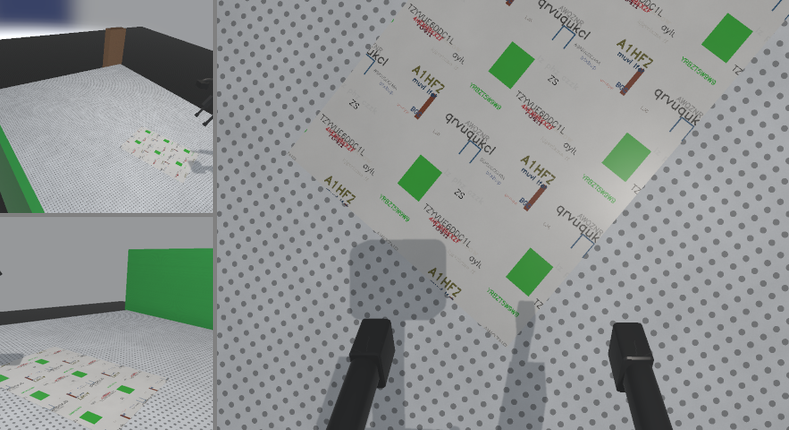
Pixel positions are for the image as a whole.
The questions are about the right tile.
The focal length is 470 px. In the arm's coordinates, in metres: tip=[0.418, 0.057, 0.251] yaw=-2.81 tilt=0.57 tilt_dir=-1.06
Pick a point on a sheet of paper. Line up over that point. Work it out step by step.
Sheet of paper: at (521, 130)
Spot straight below the gripper: (532, 276)
Gap right in the picture ~ -0.008 m
Gap up in the picture ~ 0.099 m
Picture right, in the arm's axes = (cos(yaw), sin(yaw)) = (cos(-2.81), sin(-2.81)) = (-0.946, -0.326)
Picture up, in the arm's axes = (-sin(yaw), cos(yaw)) = (0.326, -0.946)
Move = gap right * picture right + gap up * picture up = -0.008 * (-0.946, -0.326) + 0.099 * (0.326, -0.946) = (0.040, -0.091) m
Target = tip + move = (0.418, 0.057) + (0.040, -0.091) = (0.458, -0.034) m
Distance to move = sqrt(0.040**2 + (-0.091)**2) = 0.099 m
Lined up before moving (within 0.02 m)? 0.099 >= 0.02, so no
